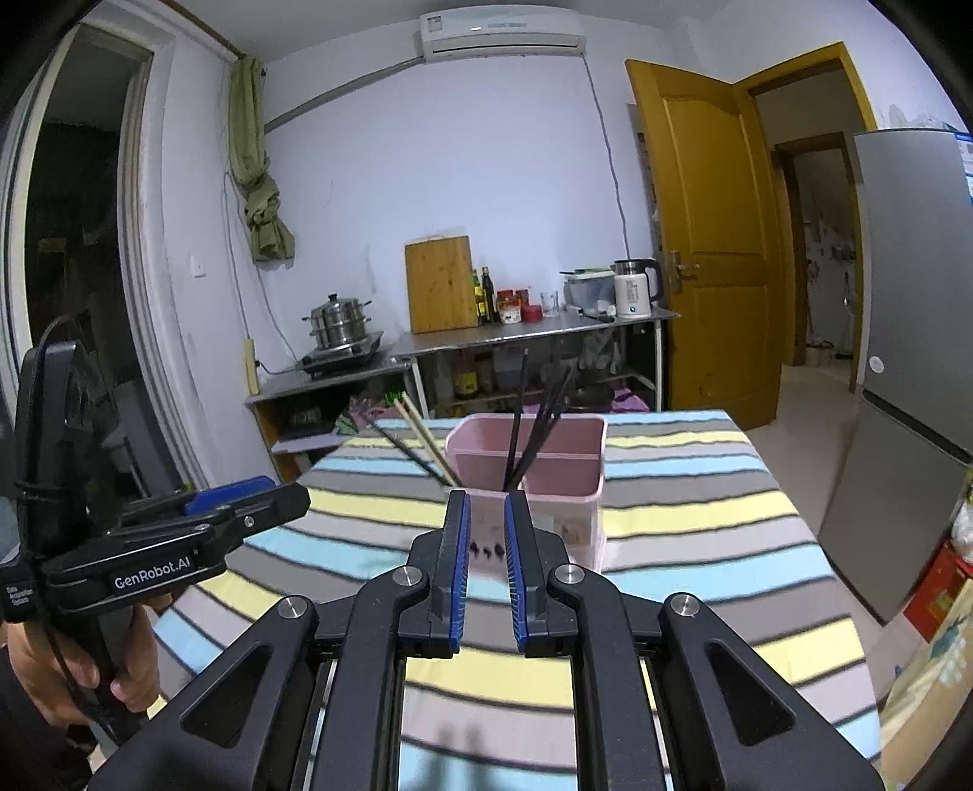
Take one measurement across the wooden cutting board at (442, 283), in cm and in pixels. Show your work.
True span: about 30.7 cm
Edge pixels: (407, 287), (472, 281)
Span in the image = sqrt((472 - 407)^2 + (287 - 281)^2) = 65 px
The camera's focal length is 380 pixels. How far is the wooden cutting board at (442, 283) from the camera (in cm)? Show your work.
Depth = focal length * true span / span in the image = 380 * 30.7 / 65 = 179.5 cm
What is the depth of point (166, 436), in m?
1.065
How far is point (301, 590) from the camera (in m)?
0.354
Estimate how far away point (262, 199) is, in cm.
133.5
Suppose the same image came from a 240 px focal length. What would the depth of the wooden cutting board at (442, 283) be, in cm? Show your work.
Depth = focal length * true span / span in the image = 240 * 30.7 / 65 = 113.4 cm
